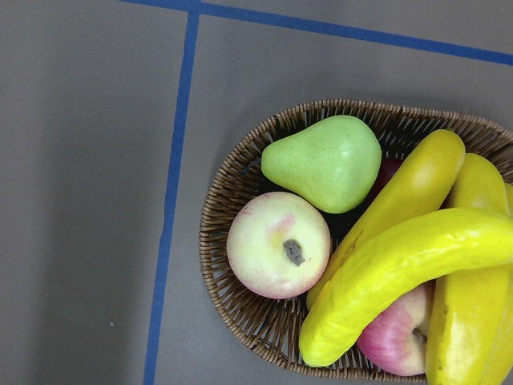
In standard image coordinates, is the x value of the red apple seen at (x=397, y=341) greater than half the image width?
1. no
2. yes

2

Which direction, as seen by the camera, would carry the red apple seen at (x=397, y=341) toward the pale apple seen at (x=276, y=245) rather than away from it: left or right?
1. left
2. right

1

